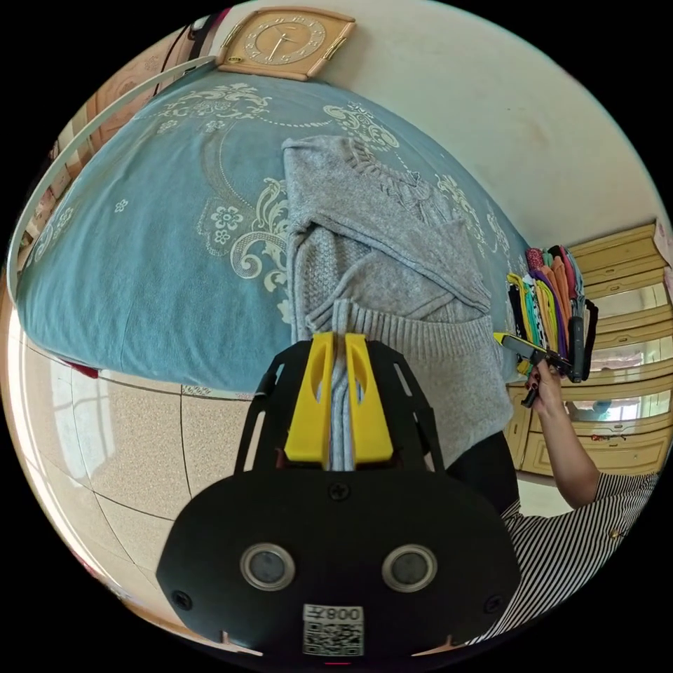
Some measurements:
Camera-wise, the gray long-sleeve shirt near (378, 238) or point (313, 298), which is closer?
Point (313, 298).
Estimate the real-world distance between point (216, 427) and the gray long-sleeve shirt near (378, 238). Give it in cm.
58.1 centimetres.
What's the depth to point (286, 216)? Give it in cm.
17.1 centimetres.
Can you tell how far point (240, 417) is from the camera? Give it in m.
0.494 metres.
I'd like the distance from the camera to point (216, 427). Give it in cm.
45.2 centimetres.
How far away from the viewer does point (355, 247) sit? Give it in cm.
19.4 centimetres.
